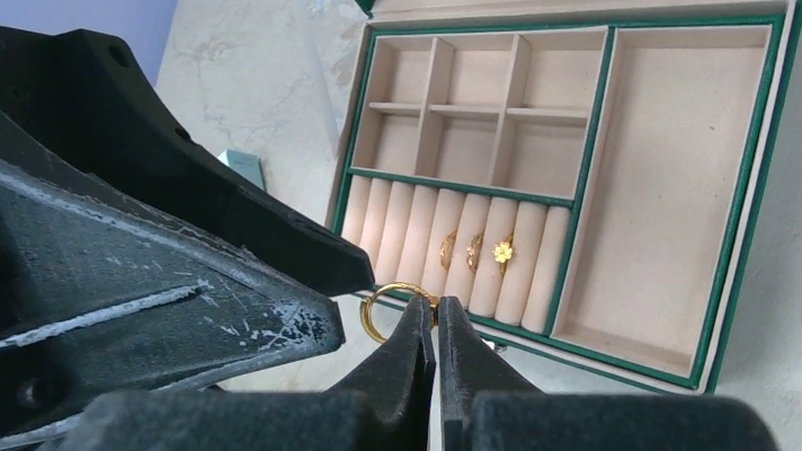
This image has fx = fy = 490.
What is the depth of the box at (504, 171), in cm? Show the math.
Actual size ≈ 22.4 cm
Edges: (338, 162), (763, 186)
Size in the image = √((763 − 338)² + (186 − 162)²) = 426 px
Distance from the camera = focal length × actual size ÷ size in the image = 490 × 22.4 ÷ 426 = 25.8 cm
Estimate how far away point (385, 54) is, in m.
0.304
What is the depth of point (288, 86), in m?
0.422
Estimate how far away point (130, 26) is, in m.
0.517
